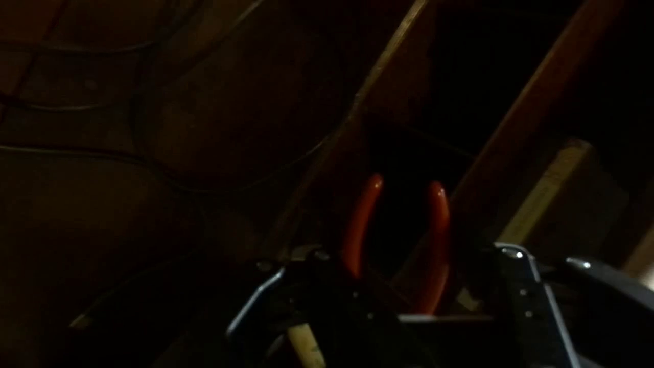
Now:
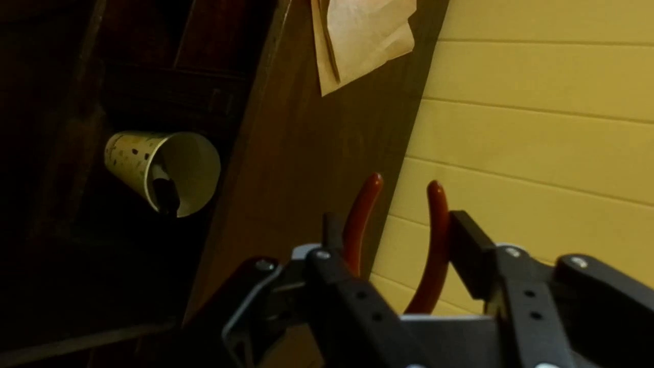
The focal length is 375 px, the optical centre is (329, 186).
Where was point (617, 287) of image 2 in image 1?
on the gripper
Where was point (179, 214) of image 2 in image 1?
out of view
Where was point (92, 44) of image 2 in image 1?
[296, 197]
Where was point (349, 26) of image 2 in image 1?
hidden
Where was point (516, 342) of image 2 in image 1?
on the gripper
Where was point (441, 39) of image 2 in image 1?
out of view
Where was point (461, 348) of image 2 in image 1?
on the gripper
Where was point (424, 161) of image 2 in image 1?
out of view
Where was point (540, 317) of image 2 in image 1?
on the gripper
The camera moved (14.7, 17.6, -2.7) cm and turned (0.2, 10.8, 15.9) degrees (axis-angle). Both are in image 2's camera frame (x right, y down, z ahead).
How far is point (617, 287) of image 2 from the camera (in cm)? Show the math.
Same point in image 1: it moves with the camera, so can't triangulate
Depth by eye ~ 10.4 cm
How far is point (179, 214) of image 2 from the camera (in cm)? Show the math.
Same point in image 1: out of view, so can't triangulate
Depth by eye ~ 37.0 cm
